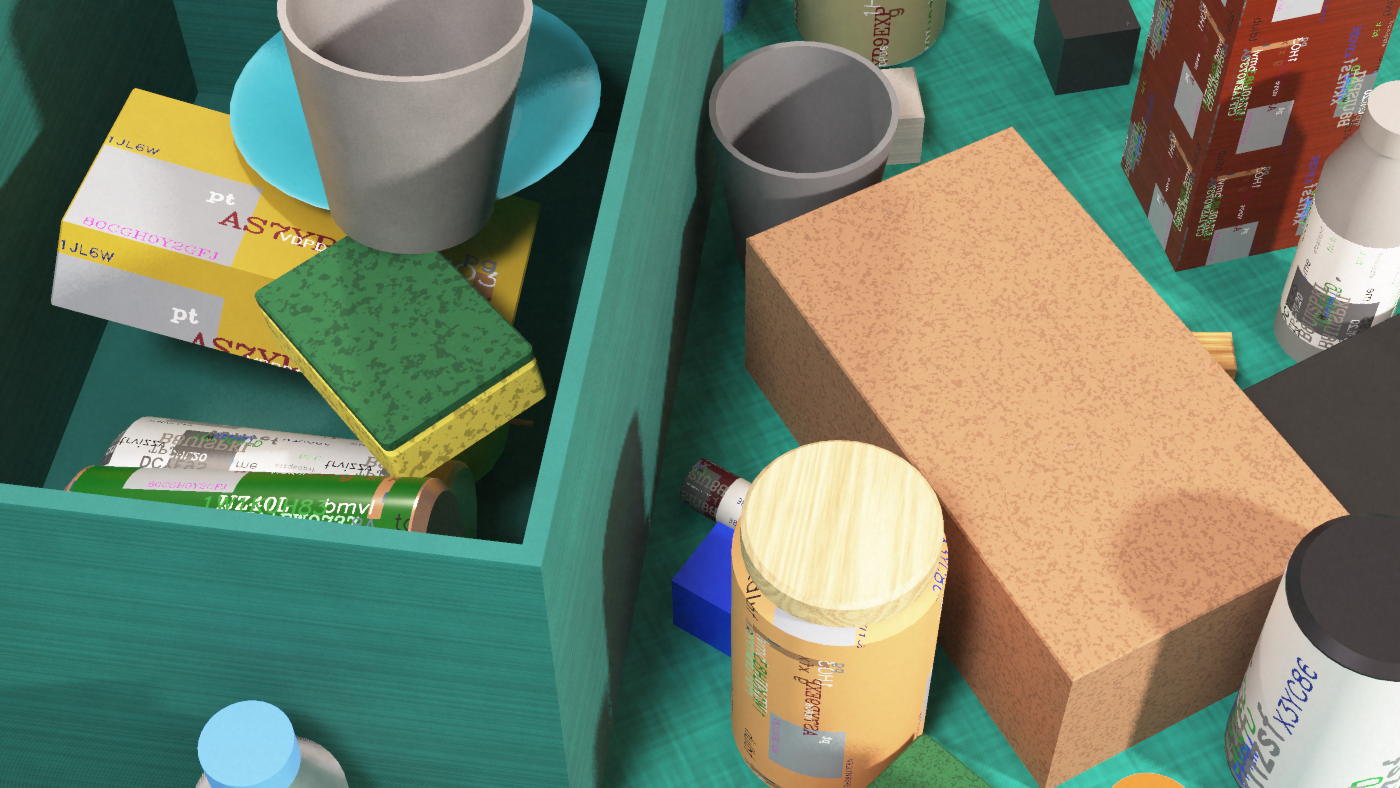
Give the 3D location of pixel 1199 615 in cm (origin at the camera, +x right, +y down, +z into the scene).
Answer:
(17.6, 7.8, 76.6)

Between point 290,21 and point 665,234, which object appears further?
point 665,234

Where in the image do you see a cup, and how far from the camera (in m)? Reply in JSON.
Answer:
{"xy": [798, 132], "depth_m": 0.965}

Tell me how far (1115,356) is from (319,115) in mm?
314

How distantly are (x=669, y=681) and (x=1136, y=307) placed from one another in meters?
0.23

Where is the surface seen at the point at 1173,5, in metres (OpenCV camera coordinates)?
(0.198, -0.163, 0.910)

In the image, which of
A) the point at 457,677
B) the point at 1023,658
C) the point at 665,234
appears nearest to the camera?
the point at 457,677

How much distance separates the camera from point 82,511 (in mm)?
636

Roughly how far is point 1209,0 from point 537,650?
15.97 inches

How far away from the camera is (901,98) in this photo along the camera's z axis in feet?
3.26

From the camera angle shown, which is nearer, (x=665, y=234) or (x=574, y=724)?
(x=574, y=724)

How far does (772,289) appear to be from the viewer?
86.9 centimetres

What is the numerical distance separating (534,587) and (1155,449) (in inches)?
11.10

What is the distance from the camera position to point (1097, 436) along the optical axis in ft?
2.67

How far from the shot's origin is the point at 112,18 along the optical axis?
3.033 ft

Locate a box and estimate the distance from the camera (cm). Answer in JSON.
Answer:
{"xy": [1039, 443], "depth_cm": 81.1}

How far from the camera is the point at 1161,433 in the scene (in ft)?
2.67

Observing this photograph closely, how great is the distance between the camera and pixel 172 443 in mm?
811

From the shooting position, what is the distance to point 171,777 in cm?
77.5
